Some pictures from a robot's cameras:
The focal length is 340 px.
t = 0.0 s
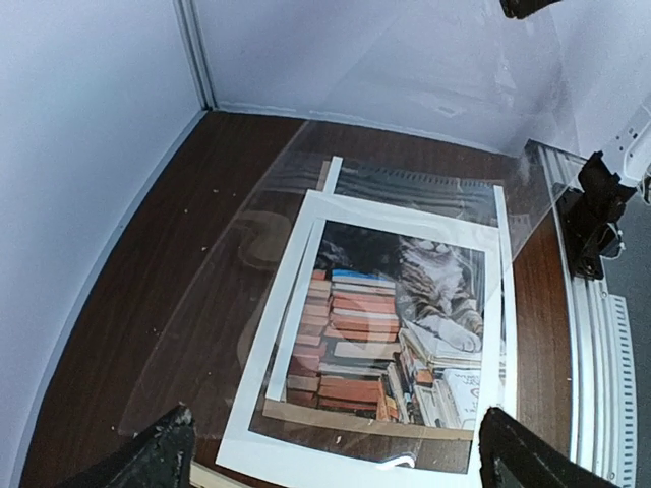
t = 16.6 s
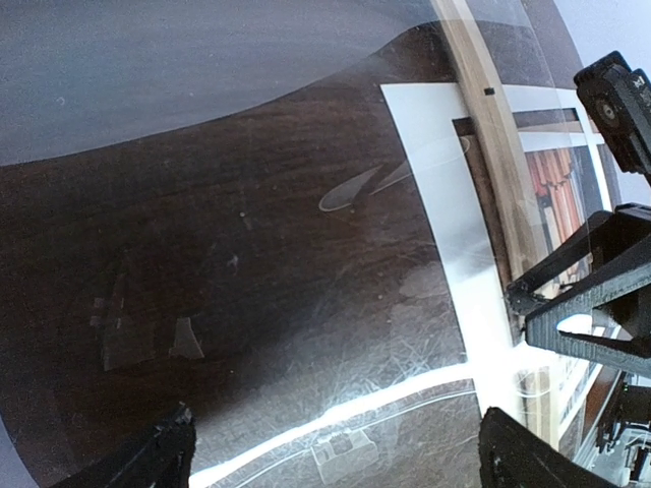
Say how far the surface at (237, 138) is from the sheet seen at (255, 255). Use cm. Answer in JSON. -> {"estimate_cm": 5}
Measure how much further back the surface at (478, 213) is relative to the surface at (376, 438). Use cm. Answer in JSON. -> {"estimate_cm": 5}
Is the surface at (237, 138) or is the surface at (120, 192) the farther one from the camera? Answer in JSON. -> {"estimate": "surface at (237, 138)"}
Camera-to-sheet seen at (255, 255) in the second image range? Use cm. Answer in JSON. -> {"estimate_cm": 13}
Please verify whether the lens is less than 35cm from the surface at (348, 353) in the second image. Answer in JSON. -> {"estimate": true}
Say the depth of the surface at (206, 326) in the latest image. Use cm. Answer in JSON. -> {"estimate_cm": 11}
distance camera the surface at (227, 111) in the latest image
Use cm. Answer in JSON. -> {"estimate_cm": 12}
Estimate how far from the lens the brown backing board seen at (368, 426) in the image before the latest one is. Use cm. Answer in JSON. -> {"estimate_cm": 35}
